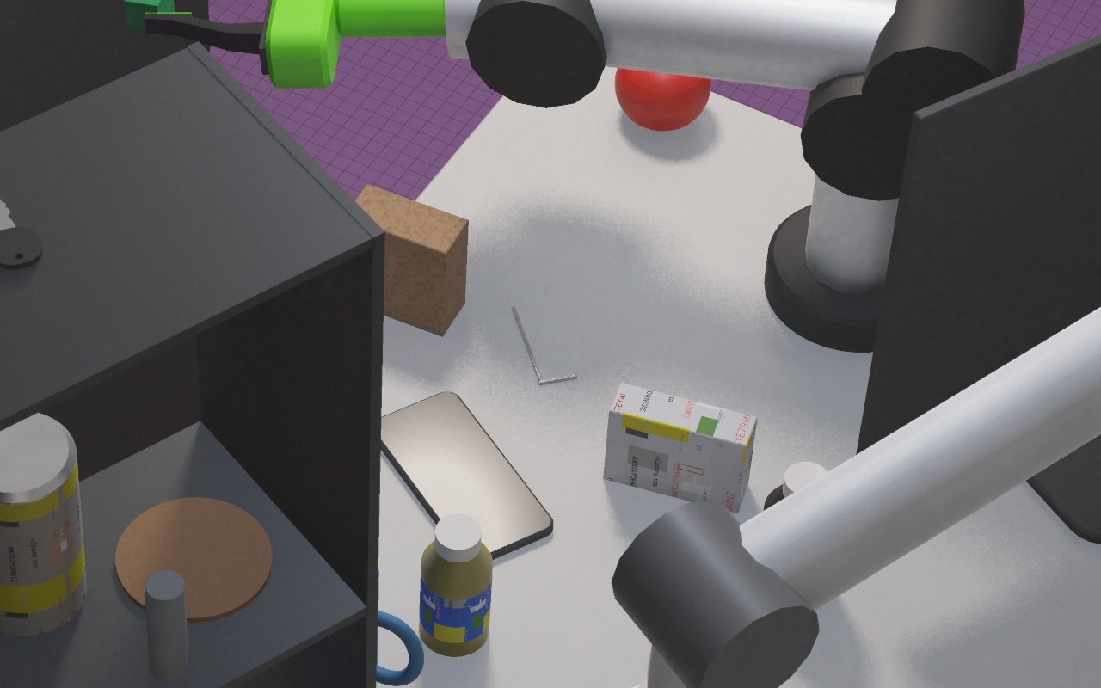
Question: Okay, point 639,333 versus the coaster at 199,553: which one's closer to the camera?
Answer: The coaster at 199,553

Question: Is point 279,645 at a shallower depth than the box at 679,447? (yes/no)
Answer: Yes

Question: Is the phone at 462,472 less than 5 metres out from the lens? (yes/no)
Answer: Yes

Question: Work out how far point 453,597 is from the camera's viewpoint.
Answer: Approx. 2.32 metres

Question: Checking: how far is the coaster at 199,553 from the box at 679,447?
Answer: Approx. 0.50 metres

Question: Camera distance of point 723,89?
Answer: Approx. 4.14 metres

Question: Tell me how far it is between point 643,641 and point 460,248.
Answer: Approx. 0.33 metres

